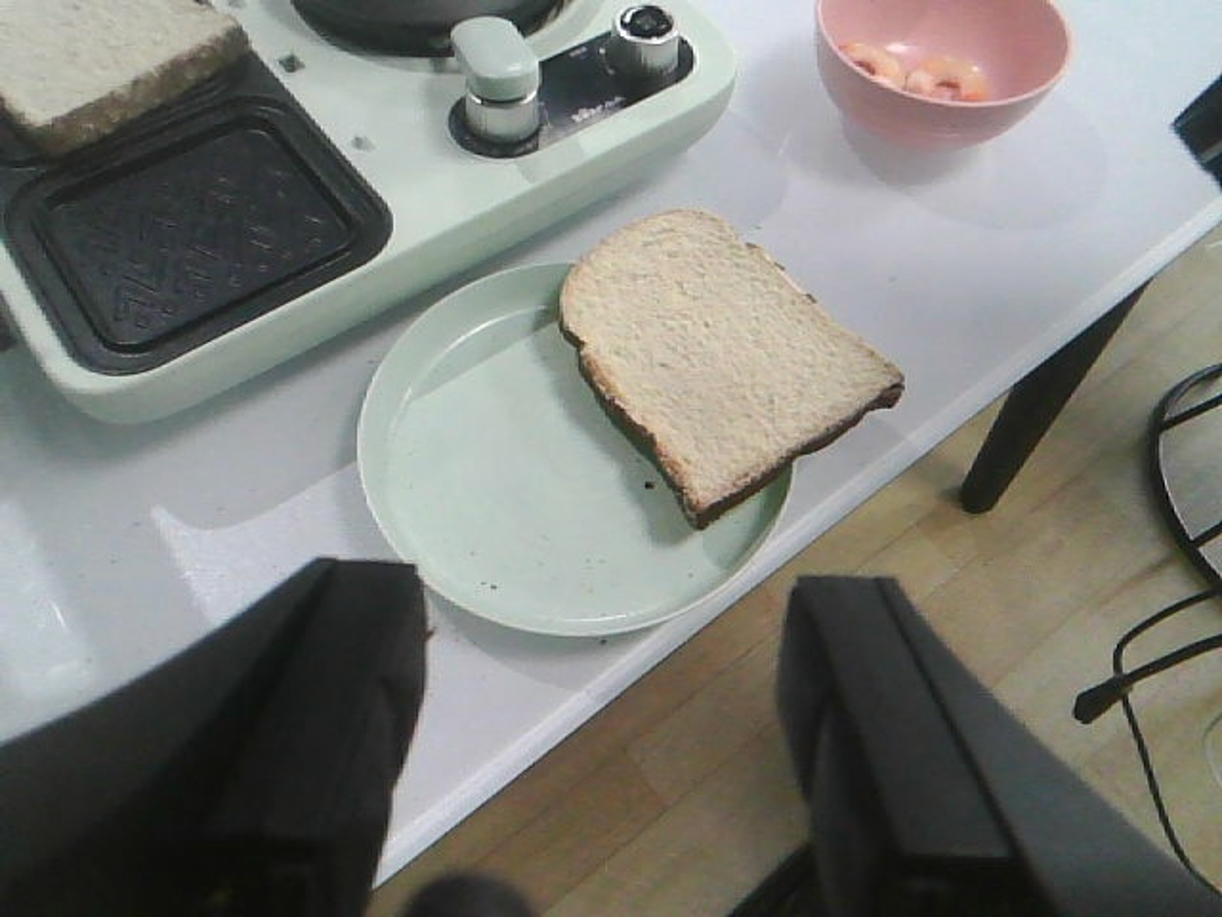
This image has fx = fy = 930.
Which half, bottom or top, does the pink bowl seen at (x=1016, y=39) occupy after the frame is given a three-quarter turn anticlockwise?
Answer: Bottom.
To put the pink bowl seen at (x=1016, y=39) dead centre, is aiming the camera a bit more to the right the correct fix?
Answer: Yes.
